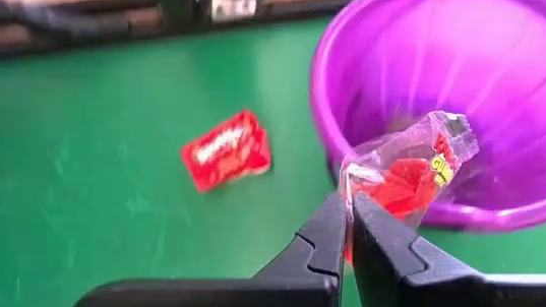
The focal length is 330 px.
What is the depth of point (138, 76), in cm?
36.9
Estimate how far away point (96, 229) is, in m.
0.30
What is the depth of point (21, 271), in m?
0.29
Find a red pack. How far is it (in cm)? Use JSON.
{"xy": [227, 156], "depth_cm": 30.6}
